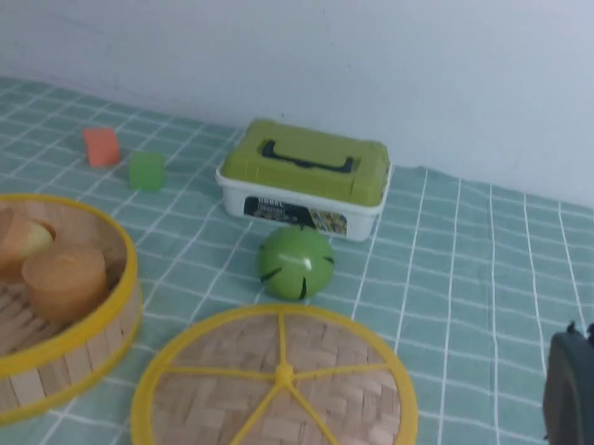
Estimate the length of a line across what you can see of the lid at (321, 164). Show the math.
Physical size ≈ 16.5 cm
Edges: (237, 147), (386, 177)
Size in pixels = √((386 - 237)² + (177 - 147)²) = 152 px
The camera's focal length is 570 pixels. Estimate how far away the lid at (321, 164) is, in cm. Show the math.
Distance = focal length × physical size / size in pixels = 570 × 16.5 / 152 = 61.9 cm
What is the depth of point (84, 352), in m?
0.412
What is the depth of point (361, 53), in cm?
70.9
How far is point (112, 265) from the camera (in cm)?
49.0
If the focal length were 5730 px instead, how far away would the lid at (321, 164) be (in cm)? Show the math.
Distance = focal length × physical size / size in pixels = 5730 × 16.5 / 152 = 622.0 cm
